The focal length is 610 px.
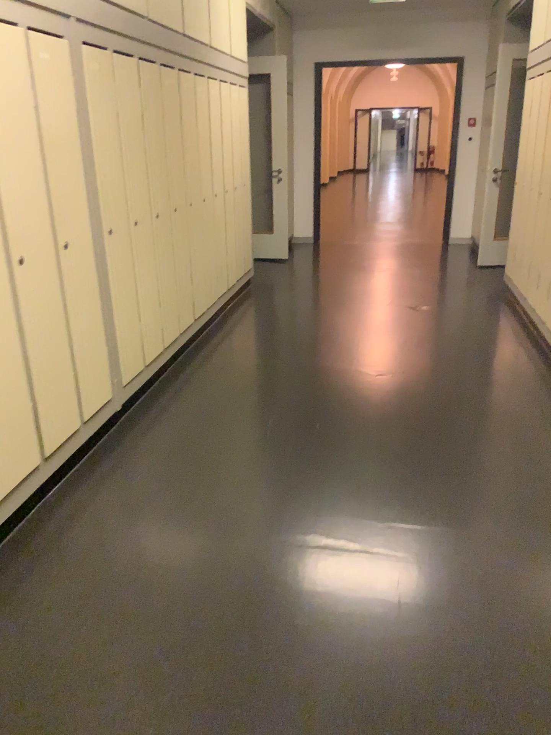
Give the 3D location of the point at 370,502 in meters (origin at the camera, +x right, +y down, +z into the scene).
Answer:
(0.38, 0.57, 2.45)

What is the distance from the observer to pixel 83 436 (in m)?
2.74

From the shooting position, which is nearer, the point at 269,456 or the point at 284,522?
the point at 284,522

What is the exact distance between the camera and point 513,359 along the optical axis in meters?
3.93

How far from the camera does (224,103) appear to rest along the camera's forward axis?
4797mm

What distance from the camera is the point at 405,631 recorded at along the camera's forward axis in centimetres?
181

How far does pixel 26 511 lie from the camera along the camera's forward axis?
237 cm

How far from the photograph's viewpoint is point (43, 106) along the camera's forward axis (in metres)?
2.31

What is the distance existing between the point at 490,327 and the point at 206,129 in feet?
8.30

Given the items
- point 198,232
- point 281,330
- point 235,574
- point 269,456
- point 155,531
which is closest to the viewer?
point 235,574

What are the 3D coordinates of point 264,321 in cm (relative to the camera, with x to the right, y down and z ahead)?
(-8, -30, 481)

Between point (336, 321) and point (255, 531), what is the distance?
2.68m

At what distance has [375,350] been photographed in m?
4.10

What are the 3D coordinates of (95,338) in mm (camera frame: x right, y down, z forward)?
(-827, -95, 2822)

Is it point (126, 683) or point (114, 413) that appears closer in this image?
point (126, 683)

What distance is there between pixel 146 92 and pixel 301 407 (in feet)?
6.18

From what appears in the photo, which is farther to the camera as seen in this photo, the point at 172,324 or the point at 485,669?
the point at 172,324

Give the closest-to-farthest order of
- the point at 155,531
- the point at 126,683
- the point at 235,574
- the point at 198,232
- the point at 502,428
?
the point at 126,683 < the point at 235,574 < the point at 155,531 < the point at 502,428 < the point at 198,232

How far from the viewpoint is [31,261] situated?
2.26 meters

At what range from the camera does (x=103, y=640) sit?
1796 mm

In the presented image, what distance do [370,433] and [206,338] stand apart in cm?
178

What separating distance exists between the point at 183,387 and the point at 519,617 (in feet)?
7.25

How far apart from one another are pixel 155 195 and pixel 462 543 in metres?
2.43
